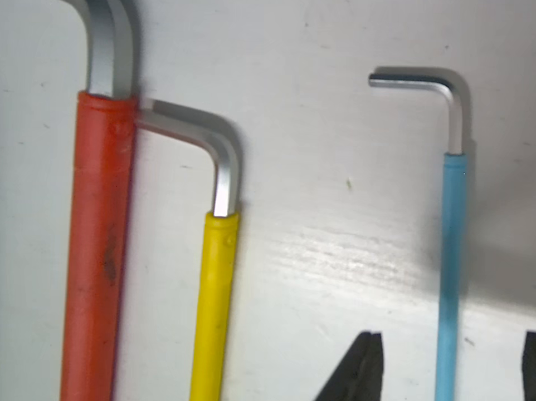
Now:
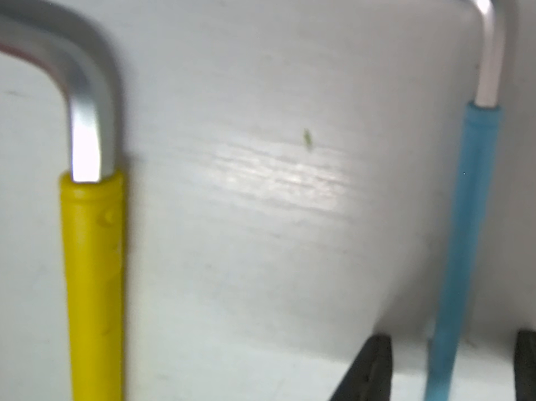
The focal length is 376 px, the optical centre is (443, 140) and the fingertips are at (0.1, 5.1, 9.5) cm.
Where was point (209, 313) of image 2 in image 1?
[283, 312]
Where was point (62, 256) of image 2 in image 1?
[200, 267]
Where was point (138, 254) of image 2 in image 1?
[241, 271]
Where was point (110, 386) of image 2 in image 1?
[216, 371]
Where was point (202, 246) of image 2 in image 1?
[282, 261]
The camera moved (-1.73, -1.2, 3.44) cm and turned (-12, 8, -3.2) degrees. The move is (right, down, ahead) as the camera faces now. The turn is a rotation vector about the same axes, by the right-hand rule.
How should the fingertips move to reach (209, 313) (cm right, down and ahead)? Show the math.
Same point in image 1: (283, 312)
Lens distortion: small
Corrected for the turn = (283, 312) rotated by (12, -8, 3.2) degrees = (223, 222)
Shift in y = 222 − 313 = -91 px
Pixels from centre = 222 − 140 = 82 px
Depth = (focal length × move down − pixels from centre × move ahead) ÷ shift = (376 × (-1.2) − 82 × 3.44) ÷ (-91) = (-451.2 − 282.08) ÷ (-91) = -733.28 ÷ (-91) = 8.1 cm
Right of the camera ≈ -5.0 cm
Down from the camera ≈ 3.5 cm
From the fingertips = (right, down, depth) − fingertips = (-5.0, 3.5, 8.1) − (0.1, 5.1, 9.5) = (-5.1, -1.6, -1.4) cm
Is that point where the fingertips would close? no
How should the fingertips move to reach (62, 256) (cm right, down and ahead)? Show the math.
Same point in image 1: (200, 267)
Lens distortion: small
Corrected for the turn = (200, 267) rotated by (12, -8, 3.2) degrees = (126, 177)
Shift in y = 177 − 256 = -79 px
Pixels from centre = 177 − 140 = 37 px
Depth = (focal length × move down − pixels from centre × move ahead) ÷ shift = (376 × (-1.2) − 37 × 3.44) ÷ (-79) = (-451.2 − 127.28) ÷ (-79) = -578.48 ÷ (-79) = 7.3 cm
Right of the camera ≈ -7.5 cm
Down from the camera ≈ 2.1 cm
From the fingertips = (right, down, depth) − fingertips = (-7.5, 2.1, 7.3) − (0.1, 5.1, 9.5) = (-7.6, -3.0, -2.2) cm
Is that point where the fingertips would close? no
